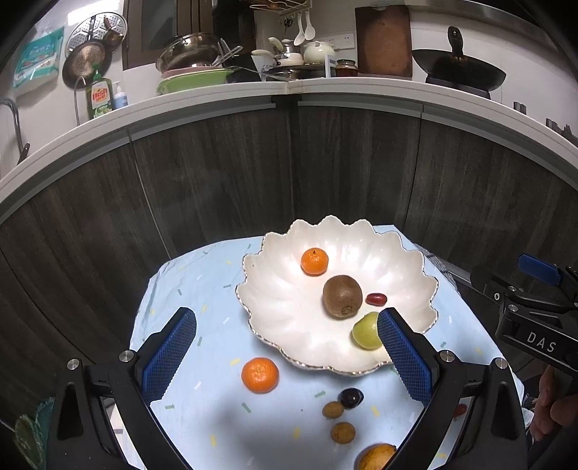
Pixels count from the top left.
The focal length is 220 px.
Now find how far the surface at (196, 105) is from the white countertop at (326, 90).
roughly 11.9 inches

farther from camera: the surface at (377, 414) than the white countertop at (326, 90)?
no

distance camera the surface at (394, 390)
About 7.9 inches from the camera.

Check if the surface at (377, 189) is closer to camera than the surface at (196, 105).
no

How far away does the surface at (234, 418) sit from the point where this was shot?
7.4 inches from the camera.

